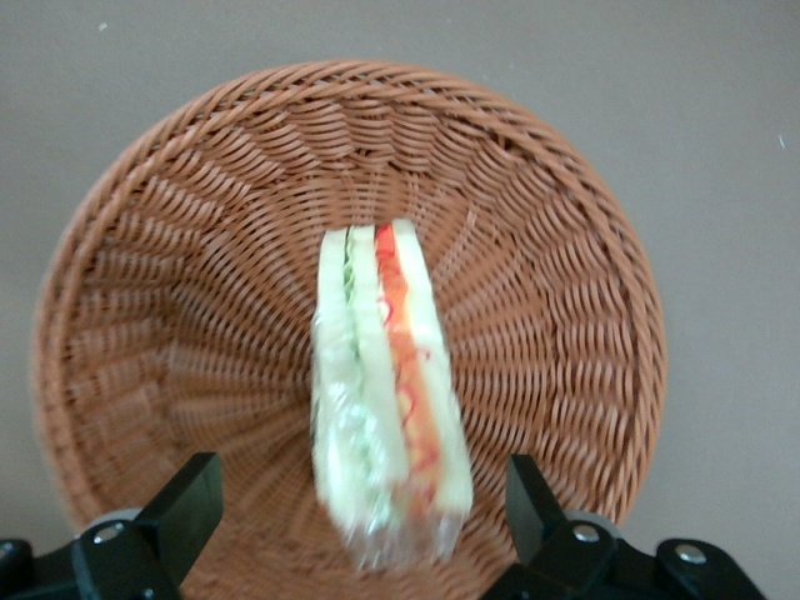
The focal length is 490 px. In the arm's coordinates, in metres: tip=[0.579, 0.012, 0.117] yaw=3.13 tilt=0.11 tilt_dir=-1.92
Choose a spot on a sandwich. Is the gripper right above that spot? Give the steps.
Sandwich: pixel (386, 389)
Going straight down, the gripper lands at: (367, 461)
Error right in the image: about 0.007 m
Error up in the image: about 0.021 m
Image right, in the arm's axes = (cos(yaw), sin(yaw)) = (cos(3.13), sin(3.13)) = (-1.000, 0.012)
Image up, in the arm's axes = (-sin(yaw), cos(yaw)) = (-0.012, -1.000)
Move = error right * image right + error up * image up = 0.007 * (-1.000, 0.012) + 0.021 * (-0.012, -1.000) = (-0.007, -0.021) m
Target = tip + move = (0.579, 0.012) + (-0.007, -0.021) = (0.572, -0.009) m
Length of the move = sqrt((-0.007)^2 + (-0.021)^2) = 0.022 m
Lined up (within 0.02 m)? 0.022 >= 0.02, so no
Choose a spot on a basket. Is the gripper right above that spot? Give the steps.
Basket: pixel (175, 250)
Going straight down, the gripper lands at: (367, 461)
Error right in the image: about -0.100 m
Error up in the image: about 0.077 m
Image right, in the arm's axes = (cos(yaw), sin(yaw)) = (cos(3.13), sin(3.13)) = (-1.000, 0.012)
Image up, in the arm's axes = (-sin(yaw), cos(yaw)) = (-0.012, -1.000)
Move = error right * image right + error up * image up = -0.100 * (-1.000, 0.012) + 0.077 * (-0.012, -1.000) = (0.099, -0.078) m
Target = tip + move = (0.579, 0.012) + (0.099, -0.078) = (0.678, -0.066) m
Length of the move = sqrt(0.099^2 + (-0.078)^2) = 0.126 m
Lined up (within 0.02 m)? 0.126 >= 0.02, so no
